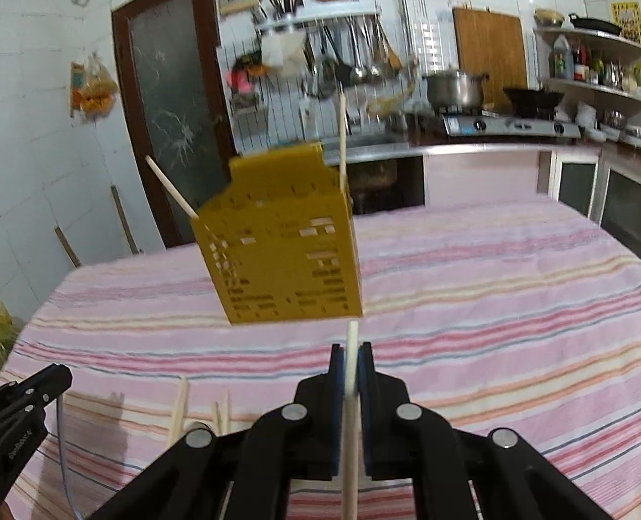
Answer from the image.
Range to the spot at <137, 183> in centimetres? Number only.
Answer:
159.2
Based on this photo, what's the distance between the spot at <104, 405> and the spot at <137, 183> in centimetres? Number only.
Answer:
171.7
From the camera's point of view, is the spot at <431, 98> more than 200 cm away? Reply YES or NO.
Answer:
NO
Does the spot at <367, 182> fall at a range of less than 50 cm from the camera? Reply YES or NO.
Answer:
NO
